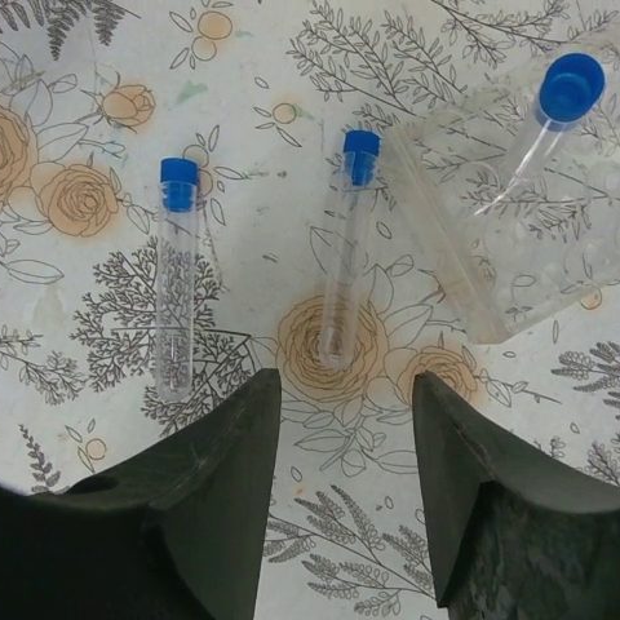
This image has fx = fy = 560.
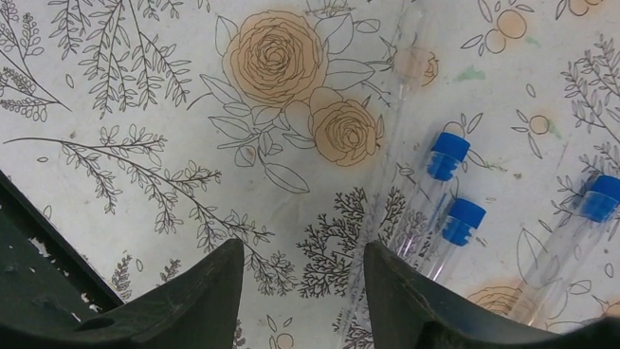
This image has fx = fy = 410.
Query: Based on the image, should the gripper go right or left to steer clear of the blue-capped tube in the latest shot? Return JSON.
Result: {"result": "left"}
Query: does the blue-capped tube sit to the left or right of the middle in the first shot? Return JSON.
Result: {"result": "left"}
